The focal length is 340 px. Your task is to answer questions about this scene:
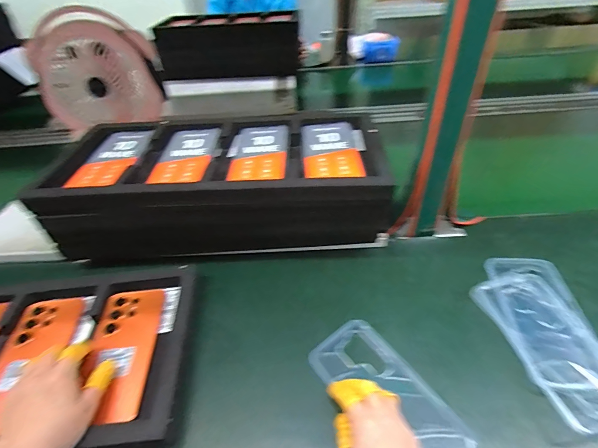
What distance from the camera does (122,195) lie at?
0.435 meters

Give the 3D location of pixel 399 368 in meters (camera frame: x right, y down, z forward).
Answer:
(0.114, 0.165, 0.383)

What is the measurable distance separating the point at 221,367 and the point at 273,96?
2.809 ft

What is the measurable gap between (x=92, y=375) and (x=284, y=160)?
1.143 ft

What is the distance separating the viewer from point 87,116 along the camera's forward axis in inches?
36.76

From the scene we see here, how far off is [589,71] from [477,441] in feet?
8.531

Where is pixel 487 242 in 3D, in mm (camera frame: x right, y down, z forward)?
(295, 30, 527)

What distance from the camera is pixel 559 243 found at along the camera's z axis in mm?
521

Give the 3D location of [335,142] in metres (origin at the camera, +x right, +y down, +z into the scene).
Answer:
(0.056, -0.127, 0.519)

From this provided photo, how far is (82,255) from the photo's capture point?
518 millimetres

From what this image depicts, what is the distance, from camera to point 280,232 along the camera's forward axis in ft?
1.555

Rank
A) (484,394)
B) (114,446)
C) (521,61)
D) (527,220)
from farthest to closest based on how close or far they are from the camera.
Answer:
(521,61) > (527,220) > (484,394) > (114,446)

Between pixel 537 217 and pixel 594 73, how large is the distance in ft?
7.208

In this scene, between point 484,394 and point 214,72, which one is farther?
point 214,72

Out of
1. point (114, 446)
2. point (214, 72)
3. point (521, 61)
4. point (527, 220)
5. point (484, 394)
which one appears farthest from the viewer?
point (521, 61)

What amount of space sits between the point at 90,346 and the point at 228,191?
25.4 cm

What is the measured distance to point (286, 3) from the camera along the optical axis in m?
1.413

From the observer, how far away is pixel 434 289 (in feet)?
1.552

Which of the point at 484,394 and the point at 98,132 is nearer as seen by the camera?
the point at 484,394

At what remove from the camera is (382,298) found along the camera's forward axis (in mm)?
469

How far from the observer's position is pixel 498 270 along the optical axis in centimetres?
46.6

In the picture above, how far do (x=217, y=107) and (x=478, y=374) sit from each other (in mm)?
994

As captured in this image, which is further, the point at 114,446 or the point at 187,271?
the point at 187,271
